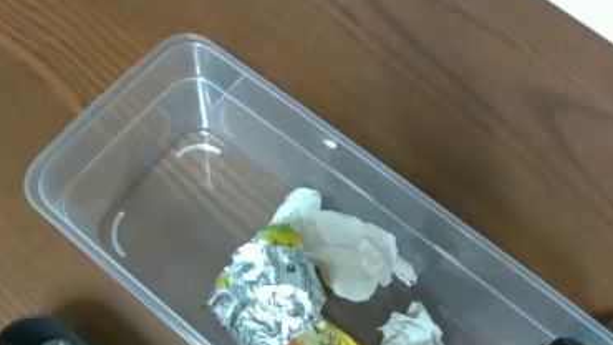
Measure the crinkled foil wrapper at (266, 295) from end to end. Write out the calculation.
Actual size: about 6.4 cm
Edges: (228, 327), (307, 261)
Size in the image = sqrt((307 - 228)^2 + (327 - 261)^2) = 103 px
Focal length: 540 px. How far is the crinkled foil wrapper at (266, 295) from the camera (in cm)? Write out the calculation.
Distance from the camera = focal length * actual size / size in the image = 540 * 6.4 / 103 = 33.6 cm
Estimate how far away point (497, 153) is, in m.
0.42
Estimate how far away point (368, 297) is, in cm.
34.6
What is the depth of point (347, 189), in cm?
32.3
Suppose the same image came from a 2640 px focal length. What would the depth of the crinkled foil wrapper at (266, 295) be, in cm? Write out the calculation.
Distance from the camera = focal length * actual size / size in the image = 2640 * 6.4 / 103 = 164.0 cm
